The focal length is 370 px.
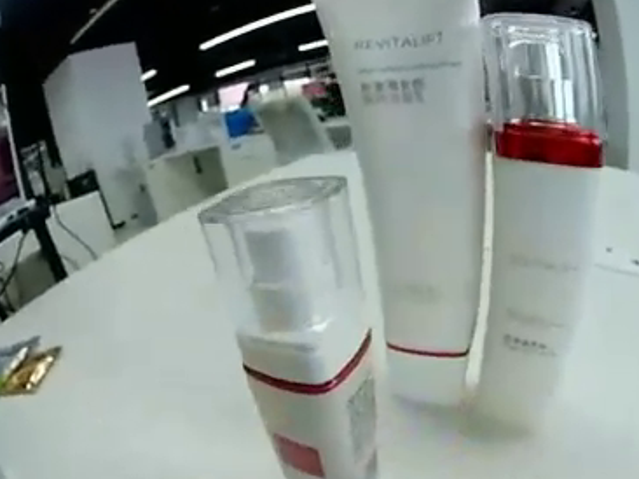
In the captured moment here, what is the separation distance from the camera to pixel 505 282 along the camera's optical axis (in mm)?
118

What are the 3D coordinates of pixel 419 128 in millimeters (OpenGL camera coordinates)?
(34, 39, -121)

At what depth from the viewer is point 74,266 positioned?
160.7 centimetres

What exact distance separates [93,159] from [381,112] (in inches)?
168.40

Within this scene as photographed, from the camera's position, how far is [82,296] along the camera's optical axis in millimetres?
387

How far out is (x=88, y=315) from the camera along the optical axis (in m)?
0.331

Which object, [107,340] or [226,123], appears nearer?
[107,340]

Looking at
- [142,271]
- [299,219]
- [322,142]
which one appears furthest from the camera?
[322,142]

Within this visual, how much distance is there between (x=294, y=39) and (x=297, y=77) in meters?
0.613

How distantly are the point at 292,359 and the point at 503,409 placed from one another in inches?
4.53

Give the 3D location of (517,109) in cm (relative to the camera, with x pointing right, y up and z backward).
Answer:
(6.4, 4.6, -10.4)

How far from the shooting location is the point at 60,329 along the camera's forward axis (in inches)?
12.37

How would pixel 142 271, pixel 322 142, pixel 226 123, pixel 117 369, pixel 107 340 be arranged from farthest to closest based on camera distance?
pixel 226 123, pixel 322 142, pixel 142 271, pixel 107 340, pixel 117 369

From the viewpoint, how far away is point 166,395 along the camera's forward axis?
19.8 centimetres

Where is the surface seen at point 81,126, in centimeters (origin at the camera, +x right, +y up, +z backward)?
(-254.1, 141.4, -335.8)

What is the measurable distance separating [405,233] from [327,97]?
548.7cm

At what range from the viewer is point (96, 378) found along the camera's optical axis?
0.224 metres

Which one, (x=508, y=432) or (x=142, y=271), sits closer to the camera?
(x=508, y=432)

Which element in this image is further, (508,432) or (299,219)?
(508,432)

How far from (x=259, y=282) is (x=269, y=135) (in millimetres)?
2047

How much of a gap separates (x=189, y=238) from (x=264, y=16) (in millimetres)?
5078

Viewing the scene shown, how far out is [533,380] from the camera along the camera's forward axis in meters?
0.121

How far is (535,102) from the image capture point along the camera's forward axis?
99 millimetres
